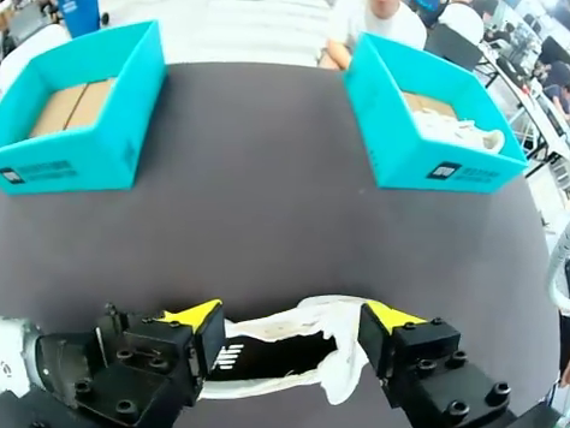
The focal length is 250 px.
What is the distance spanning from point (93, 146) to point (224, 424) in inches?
15.48

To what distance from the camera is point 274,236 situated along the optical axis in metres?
0.357

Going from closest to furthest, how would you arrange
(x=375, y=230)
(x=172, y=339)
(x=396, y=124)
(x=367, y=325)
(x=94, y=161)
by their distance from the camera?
(x=172, y=339) < (x=367, y=325) < (x=94, y=161) < (x=396, y=124) < (x=375, y=230)

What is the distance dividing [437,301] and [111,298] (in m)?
0.505

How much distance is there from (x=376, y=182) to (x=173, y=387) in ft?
1.395

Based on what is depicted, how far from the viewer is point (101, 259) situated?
0.298 m

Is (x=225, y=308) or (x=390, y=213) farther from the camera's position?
(x=390, y=213)

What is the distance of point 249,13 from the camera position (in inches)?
78.93

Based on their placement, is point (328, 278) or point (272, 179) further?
point (272, 179)

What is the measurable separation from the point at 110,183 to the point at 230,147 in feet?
0.680

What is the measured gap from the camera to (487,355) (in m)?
0.318

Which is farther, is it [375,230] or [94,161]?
[375,230]

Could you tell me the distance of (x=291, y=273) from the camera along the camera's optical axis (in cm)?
34.0

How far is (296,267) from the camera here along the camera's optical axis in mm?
344

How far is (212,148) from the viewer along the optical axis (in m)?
0.398

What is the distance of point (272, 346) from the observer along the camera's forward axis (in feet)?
0.875

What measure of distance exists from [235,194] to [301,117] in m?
0.203

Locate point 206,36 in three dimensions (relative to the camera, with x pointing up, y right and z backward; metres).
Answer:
(1.522, -0.693, -1.717)

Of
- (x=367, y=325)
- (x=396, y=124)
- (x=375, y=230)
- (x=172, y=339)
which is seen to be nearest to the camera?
(x=172, y=339)

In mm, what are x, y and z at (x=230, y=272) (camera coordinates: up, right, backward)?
(-78, -73, -328)

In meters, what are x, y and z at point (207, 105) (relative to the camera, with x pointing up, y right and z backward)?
(0.205, -0.148, -0.433)

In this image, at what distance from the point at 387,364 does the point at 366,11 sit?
1.228 metres

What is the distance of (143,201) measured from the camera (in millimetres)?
343
